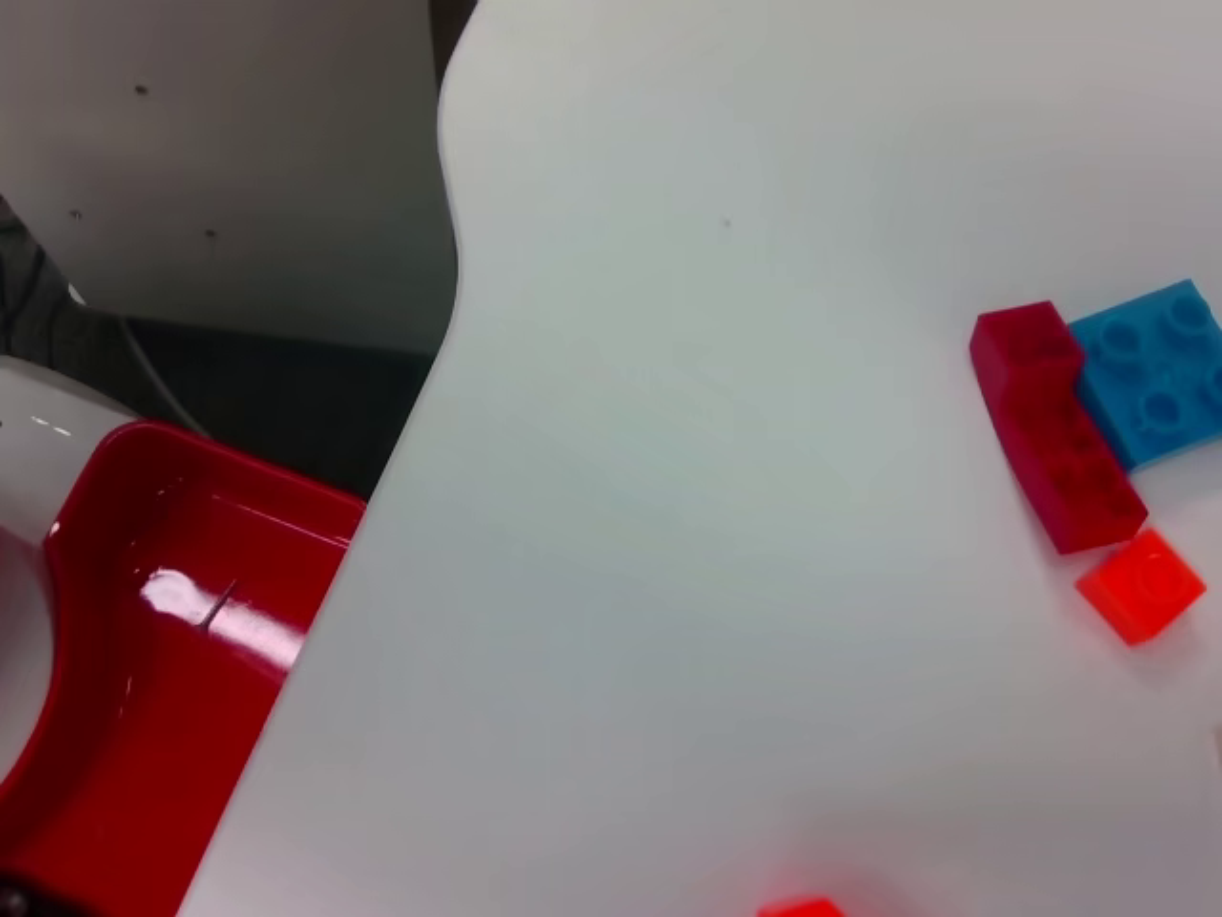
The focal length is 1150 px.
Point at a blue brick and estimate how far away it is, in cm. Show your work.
Pixel: (1159, 367)
Endpoints: (1128, 303), (1183, 449)
Apparent size = √((1183 - 1128)² + (449 - 303)²) = 156 px
Real size ≈ 3.1 cm
Depth = focal length × real size / apparent size = 1150 × 3.1 / 156 = 22.9 cm
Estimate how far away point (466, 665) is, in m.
0.21
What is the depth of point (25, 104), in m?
0.70
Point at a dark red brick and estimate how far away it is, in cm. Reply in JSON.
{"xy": [1051, 426], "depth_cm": 22.6}
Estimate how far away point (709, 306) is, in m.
0.24
